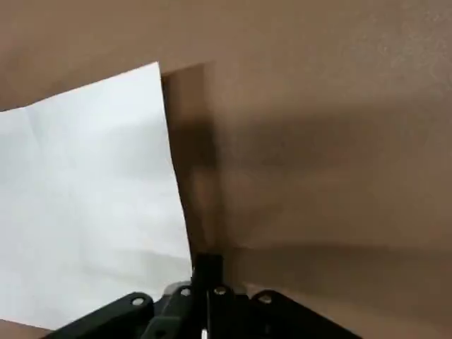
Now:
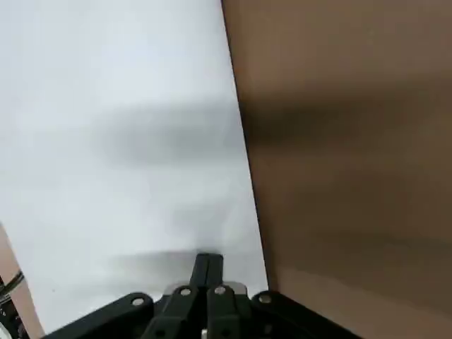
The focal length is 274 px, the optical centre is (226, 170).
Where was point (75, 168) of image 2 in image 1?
out of view
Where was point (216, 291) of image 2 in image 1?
on the gripper
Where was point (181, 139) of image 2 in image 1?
out of view
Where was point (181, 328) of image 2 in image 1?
on the gripper
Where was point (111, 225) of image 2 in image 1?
out of view
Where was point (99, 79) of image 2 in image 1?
out of view
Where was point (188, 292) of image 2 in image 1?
on the gripper
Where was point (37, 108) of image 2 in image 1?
out of view
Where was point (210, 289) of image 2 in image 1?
on the gripper
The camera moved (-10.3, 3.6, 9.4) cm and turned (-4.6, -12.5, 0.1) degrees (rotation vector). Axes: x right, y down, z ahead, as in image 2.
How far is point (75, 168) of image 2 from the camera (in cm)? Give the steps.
Same point in image 1: out of view, so can't triangulate
Depth by eye ≈ 15.3 cm
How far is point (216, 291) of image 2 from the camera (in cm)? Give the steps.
Same point in image 1: it moves with the camera, so can't triangulate
Depth by eye ≈ 10.8 cm
